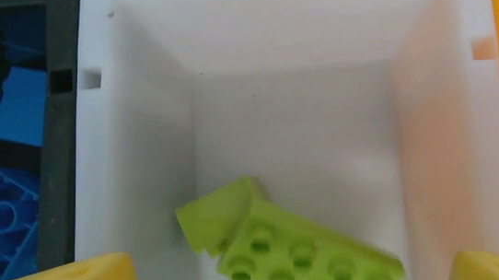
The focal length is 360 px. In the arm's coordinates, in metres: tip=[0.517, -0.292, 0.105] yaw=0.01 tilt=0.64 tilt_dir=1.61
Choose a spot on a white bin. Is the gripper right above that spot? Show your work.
White bin: at (138, 142)
Where the gripper would land: (294, 252)
Offset right in the picture ≈ -0.050 m
Offset up in the picture ≈ 0.036 m
Picture right, in the arm's axes = (cos(yaw), sin(yaw)) = (cos(0.01), sin(0.01)) = (1.000, 0.010)
Picture up, in the arm's axes = (-sin(yaw), cos(yaw)) = (-0.010, 1.000)
Move = offset right · picture right + offset up · picture up = -0.050 · (1.000, 0.010) + 0.036 · (-0.010, 1.000) = (-0.050, 0.035) m
Goal = tip + move = (0.517, -0.292) + (-0.050, 0.035) = (0.467, -0.257) m
Length of the move = √((-0.050)² + 0.035²) = 0.061 m
Lined up (within 0.02 m)? 0.061 ≥ 0.02, so no
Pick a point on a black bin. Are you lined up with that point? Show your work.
Black bin: at (59, 24)
Where the gripper would land: (294, 252)
Offset right in the picture ≈ -0.066 m
Offset up in the picture ≈ 0.069 m
Picture right, in the arm's axes = (cos(yaw), sin(yaw)) = (cos(0.01), sin(0.01)) = (1.000, 0.010)
Picture up, in the arm's axes = (-sin(yaw), cos(yaw)) = (-0.010, 1.000)
Move = offset right · picture right + offset up · picture up = -0.066 · (1.000, 0.010) + 0.069 · (-0.010, 1.000) = (-0.067, 0.068) m
Goal = tip + move = (0.517, -0.292) + (-0.067, 0.068) = (0.450, -0.224) m
Length of the move = √((-0.067)² + 0.068²) = 0.095 m
Lined up (within 0.02 m)? 0.095 ≥ 0.02, so no
